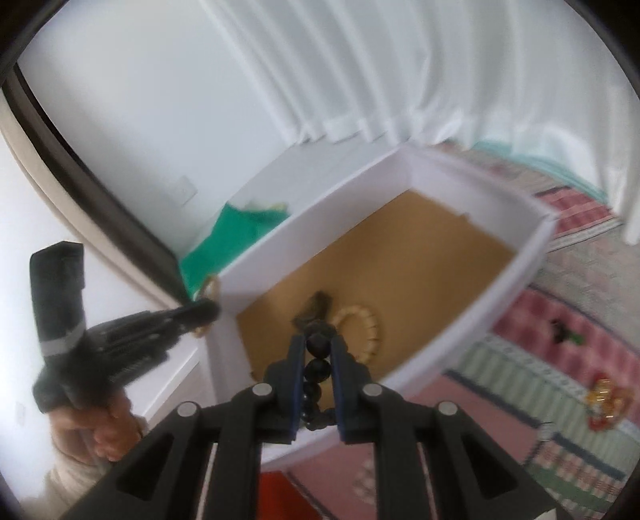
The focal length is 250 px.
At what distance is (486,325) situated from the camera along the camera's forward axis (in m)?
0.21

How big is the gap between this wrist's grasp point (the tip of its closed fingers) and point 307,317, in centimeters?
21.9

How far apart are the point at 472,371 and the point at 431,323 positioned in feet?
0.28

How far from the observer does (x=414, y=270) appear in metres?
0.34

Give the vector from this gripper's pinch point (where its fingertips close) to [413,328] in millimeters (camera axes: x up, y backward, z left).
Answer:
(-31, -166, -124)

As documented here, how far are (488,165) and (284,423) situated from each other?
567 millimetres

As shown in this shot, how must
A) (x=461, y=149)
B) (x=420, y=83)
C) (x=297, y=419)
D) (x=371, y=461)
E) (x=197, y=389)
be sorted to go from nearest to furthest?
(x=297, y=419) < (x=371, y=461) < (x=420, y=83) < (x=461, y=149) < (x=197, y=389)

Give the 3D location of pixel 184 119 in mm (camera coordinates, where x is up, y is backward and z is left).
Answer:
(542, -633, 454)

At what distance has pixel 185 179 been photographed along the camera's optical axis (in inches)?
29.05

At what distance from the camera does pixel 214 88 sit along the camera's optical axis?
63.2 cm

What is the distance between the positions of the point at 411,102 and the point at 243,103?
0.62 metres

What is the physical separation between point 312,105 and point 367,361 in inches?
29.97

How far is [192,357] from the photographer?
1274 millimetres

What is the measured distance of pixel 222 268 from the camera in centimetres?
55.0

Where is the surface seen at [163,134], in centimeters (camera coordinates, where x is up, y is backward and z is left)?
(48.4, -61.2, 52.0)

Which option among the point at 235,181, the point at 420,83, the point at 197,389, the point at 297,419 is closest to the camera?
the point at 297,419

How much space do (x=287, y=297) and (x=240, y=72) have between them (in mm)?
862

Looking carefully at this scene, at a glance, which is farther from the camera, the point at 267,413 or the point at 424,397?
the point at 424,397

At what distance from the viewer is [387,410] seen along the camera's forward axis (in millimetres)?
67

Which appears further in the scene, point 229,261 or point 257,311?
point 229,261

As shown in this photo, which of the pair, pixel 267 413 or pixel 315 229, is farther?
pixel 315 229

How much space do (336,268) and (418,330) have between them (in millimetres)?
175

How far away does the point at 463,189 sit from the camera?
0.31m

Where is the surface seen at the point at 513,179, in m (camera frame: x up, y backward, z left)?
(0.190, -0.338, -0.388)

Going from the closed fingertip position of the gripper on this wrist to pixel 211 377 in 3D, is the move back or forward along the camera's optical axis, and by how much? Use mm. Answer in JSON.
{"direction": "forward", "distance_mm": 138}

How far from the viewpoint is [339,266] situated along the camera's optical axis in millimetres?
409

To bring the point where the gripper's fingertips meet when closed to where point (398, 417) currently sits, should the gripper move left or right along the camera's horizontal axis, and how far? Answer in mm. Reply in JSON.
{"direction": "right", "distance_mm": 24}
